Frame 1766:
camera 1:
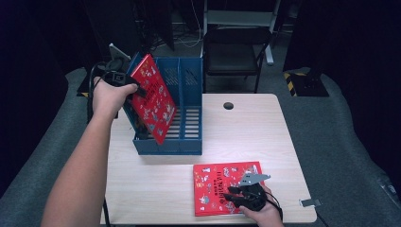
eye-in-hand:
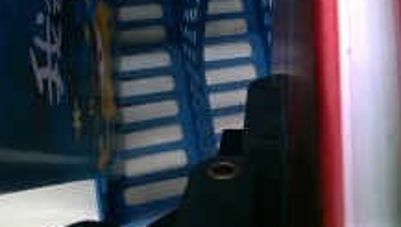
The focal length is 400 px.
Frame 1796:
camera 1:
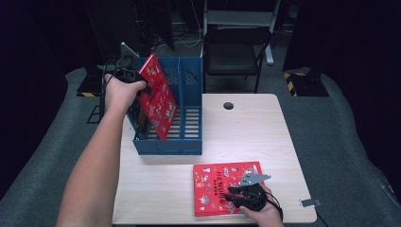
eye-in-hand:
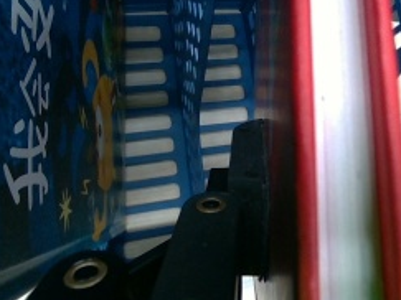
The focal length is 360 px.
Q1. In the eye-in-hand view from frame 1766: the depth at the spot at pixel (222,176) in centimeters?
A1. 7.5 cm

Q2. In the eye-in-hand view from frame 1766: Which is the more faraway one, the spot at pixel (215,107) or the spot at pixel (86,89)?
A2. The spot at pixel (215,107)

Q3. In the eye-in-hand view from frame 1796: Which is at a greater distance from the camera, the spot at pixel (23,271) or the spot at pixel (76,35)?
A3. The spot at pixel (76,35)

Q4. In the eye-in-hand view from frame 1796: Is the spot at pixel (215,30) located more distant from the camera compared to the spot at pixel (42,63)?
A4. Yes

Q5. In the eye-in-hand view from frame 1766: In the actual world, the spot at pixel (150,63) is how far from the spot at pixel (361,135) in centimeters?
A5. 35.1 cm

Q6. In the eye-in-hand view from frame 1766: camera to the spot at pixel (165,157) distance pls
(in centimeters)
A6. 37.9 cm

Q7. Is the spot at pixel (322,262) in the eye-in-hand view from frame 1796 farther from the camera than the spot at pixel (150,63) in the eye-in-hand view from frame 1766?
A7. No

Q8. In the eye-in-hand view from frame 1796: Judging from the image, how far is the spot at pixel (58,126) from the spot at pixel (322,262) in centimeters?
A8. 13.9 cm

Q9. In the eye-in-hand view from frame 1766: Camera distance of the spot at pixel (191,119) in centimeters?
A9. 38.4 cm

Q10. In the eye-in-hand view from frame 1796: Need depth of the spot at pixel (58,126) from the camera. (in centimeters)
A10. 16.0 cm

